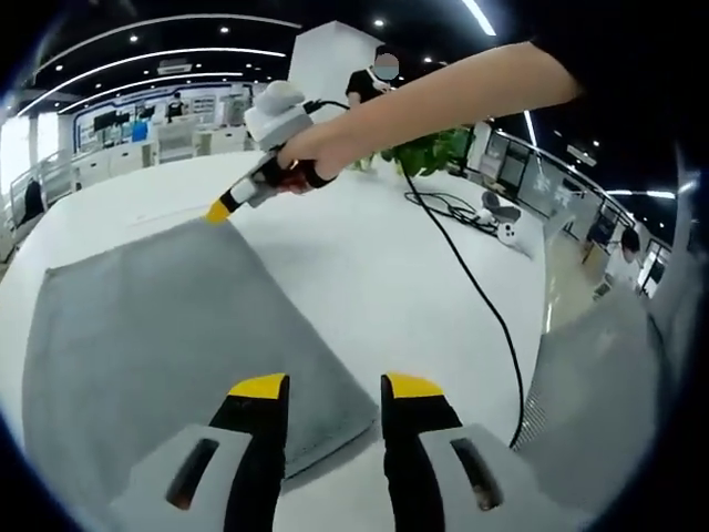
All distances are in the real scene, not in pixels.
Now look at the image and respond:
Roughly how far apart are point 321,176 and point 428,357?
0.743ft

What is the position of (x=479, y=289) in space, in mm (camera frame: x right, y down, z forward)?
(205, 31, 318)

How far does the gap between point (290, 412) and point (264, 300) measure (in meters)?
0.118

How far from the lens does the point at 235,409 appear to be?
7.1cm

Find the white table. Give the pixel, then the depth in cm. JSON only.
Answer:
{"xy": [388, 288], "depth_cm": 28.2}

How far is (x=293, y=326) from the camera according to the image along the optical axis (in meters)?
0.209

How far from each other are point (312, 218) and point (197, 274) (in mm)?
223

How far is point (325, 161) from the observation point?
0.749 ft

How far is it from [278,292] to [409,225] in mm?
319

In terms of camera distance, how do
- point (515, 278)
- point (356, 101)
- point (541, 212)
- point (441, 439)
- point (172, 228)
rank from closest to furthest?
point (441, 439) < point (172, 228) < point (515, 278) < point (356, 101) < point (541, 212)

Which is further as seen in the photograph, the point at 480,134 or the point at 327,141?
the point at 480,134

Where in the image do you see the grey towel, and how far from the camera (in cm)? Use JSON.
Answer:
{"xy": [166, 333], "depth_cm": 16.5}

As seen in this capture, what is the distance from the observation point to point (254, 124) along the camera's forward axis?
21.4cm

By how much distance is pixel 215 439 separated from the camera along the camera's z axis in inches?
1.98

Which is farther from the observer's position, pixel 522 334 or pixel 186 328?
pixel 522 334

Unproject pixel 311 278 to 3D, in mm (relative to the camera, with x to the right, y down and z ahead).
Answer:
(-39, 10, 272)

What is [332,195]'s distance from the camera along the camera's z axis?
52.6 centimetres

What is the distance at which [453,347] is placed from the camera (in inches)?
8.71

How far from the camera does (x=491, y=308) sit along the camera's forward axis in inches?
11.28
